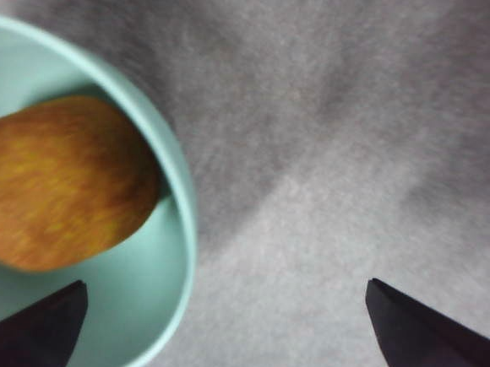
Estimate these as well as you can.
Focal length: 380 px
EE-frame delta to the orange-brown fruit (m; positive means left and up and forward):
(0.056, 0.035, 0.009)
